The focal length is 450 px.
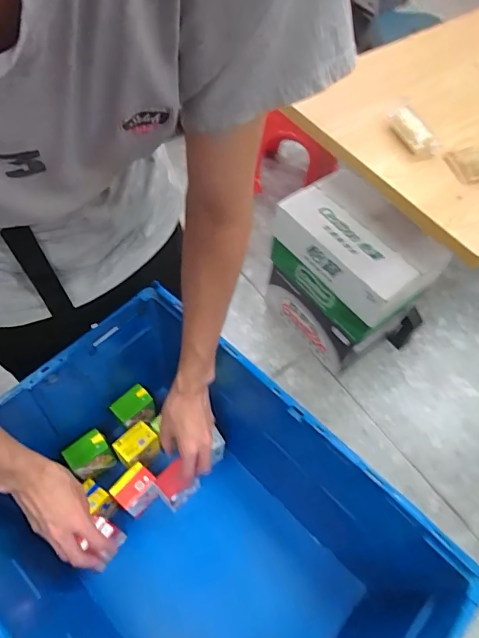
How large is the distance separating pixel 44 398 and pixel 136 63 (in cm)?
48.9

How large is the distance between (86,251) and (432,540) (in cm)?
56.4

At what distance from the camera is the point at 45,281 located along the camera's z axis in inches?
22.60

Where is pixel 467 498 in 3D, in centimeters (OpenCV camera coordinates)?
(62.3, 49.2, 122.3)

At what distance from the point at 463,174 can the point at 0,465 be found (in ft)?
2.99

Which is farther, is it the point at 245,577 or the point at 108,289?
the point at 245,577

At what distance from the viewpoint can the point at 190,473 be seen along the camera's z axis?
0.63 meters

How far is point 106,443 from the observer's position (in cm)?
73.4

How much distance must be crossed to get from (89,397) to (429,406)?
1038 mm

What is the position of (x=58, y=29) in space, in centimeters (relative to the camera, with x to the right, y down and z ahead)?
(-9.3, -14.9, 23.1)

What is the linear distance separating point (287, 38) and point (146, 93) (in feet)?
0.34

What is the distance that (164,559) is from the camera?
31.66 inches

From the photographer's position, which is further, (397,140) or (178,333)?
(397,140)

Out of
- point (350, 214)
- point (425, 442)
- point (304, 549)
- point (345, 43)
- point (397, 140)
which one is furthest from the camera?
point (425, 442)

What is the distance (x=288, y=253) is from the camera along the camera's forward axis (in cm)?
122.1

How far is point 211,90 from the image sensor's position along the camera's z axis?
331 millimetres

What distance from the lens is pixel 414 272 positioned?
3.466 feet

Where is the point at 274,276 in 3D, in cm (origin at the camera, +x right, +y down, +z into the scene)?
(10.7, -13.0, 136.1)

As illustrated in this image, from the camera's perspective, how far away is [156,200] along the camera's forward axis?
651 millimetres

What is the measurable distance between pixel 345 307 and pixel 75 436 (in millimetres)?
726

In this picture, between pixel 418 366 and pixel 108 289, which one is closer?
pixel 108 289

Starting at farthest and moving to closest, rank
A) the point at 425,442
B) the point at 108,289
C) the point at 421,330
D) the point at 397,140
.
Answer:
the point at 421,330, the point at 425,442, the point at 397,140, the point at 108,289

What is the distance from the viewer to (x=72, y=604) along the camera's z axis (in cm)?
61.8
